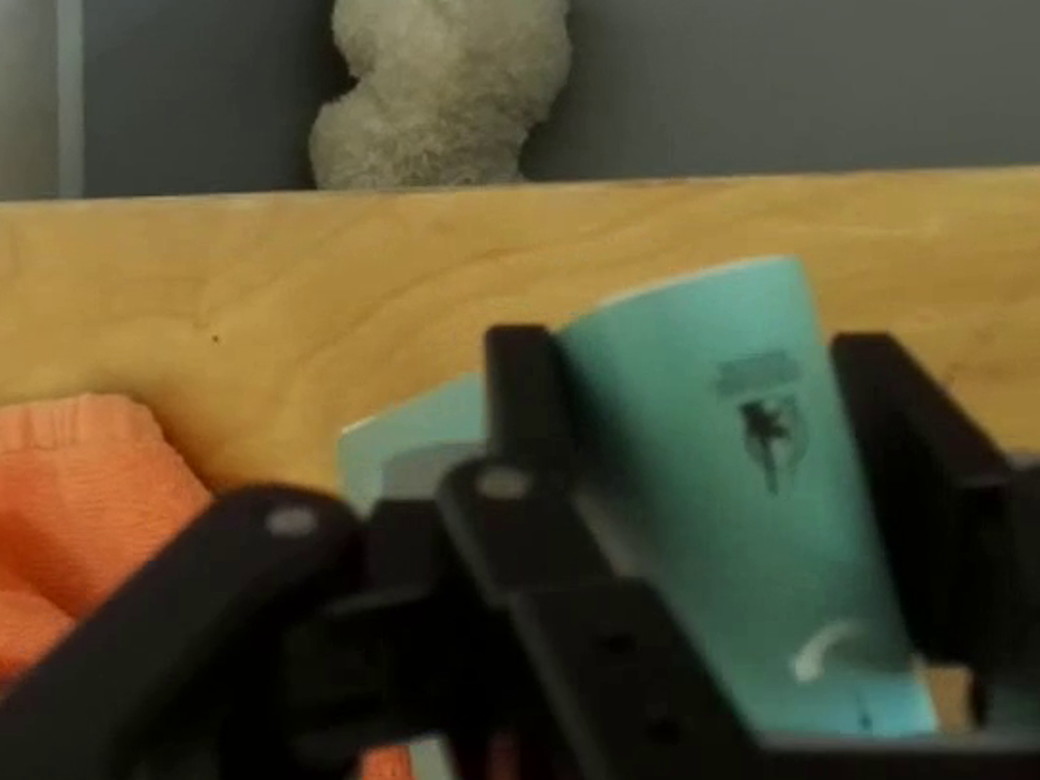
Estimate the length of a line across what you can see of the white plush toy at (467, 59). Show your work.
Real size: about 8.7 cm
Endpoints: (335, 37), (566, 77)
Size in the image = sqrt((566 - 335)^2 + (77 - 37)^2) = 234 px
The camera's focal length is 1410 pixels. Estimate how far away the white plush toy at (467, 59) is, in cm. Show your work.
Depth = focal length * real size / size in the image = 1410 * 8.7 / 234 = 52.4 cm
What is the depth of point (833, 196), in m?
0.249
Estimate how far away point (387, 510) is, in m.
0.131
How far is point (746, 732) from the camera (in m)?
0.088
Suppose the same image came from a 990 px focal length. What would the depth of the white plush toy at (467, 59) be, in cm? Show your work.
Depth = focal length * real size / size in the image = 990 * 8.7 / 234 = 36.8 cm
